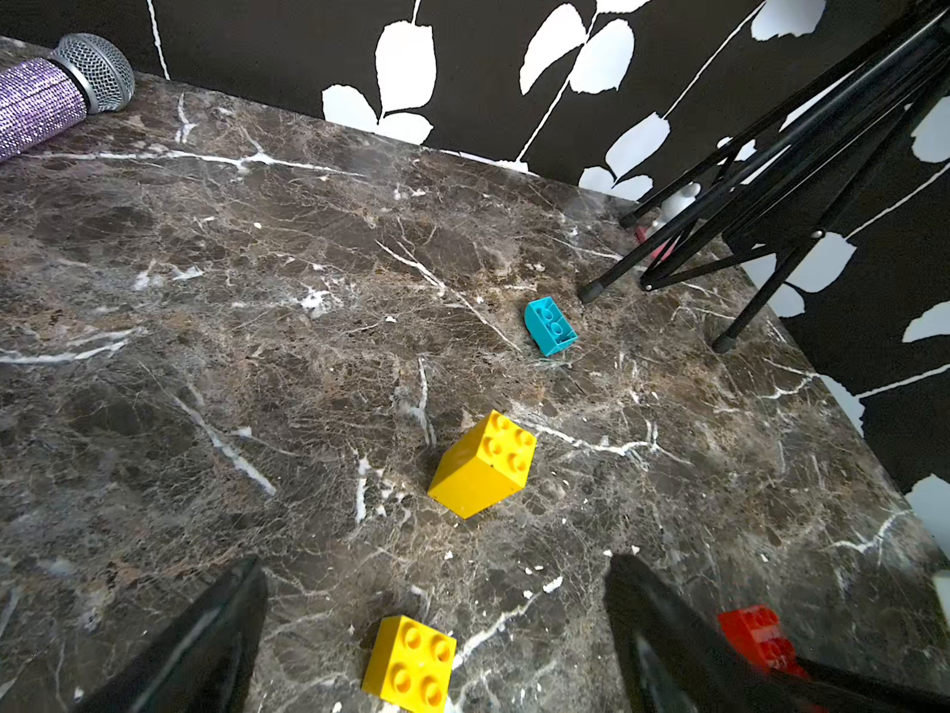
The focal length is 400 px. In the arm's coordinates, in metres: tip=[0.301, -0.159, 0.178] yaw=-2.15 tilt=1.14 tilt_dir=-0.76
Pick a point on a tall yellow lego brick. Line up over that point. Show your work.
Tall yellow lego brick: at (485, 466)
Going straight down, the gripper lands at: (321, 624)
Error right in the image ≈ 0.067 m
Error up in the image ≈ 0.065 m
Image right, in the arm's axes = (cos(yaw), sin(yaw)) = (cos(-2.15), sin(-2.15)) = (-0.547, -0.837)
Image up, in the arm's axes = (-sin(yaw), cos(yaw)) = (0.837, -0.547)
Move = error right × image right + error up × image up = 0.067 × (-0.547, -0.837) + 0.065 × (0.837, -0.547) = (0.018, -0.092) m
New position = tip + move = (0.301, -0.159) + (0.018, -0.092) = (0.319, -0.251) m
Distance to move = √(0.018² + (-0.092)²) = 0.094 m
Lined up to begin with (within 0.02 m)? 0.094 ≥ 0.02, so no
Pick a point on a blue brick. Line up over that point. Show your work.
Blue brick: at (544, 320)
Going straight down, the gripper lands at: (321, 624)
Error right in the image ≈ 0.170 m
Error up in the image ≈ 0.231 m
Image right, in the arm's axes = (cos(yaw), sin(yaw)) = (cos(-2.15), sin(-2.15)) = (-0.547, -0.837)
Image up, in the arm's axes = (-sin(yaw), cos(yaw)) = (0.837, -0.547)
Move = error right × image right + error up × image up = 0.170 × (-0.547, -0.837) + 0.231 × (0.837, -0.547) = (0.100, -0.269) m
New position = tip + move = (0.301, -0.159) + (0.100, -0.269) = (0.401, -0.428) m
Distance to move = √(0.100² + (-0.269)²) = 0.287 m
Lined up to begin with (within 0.02 m)? 0.287 ≥ 0.02, so no
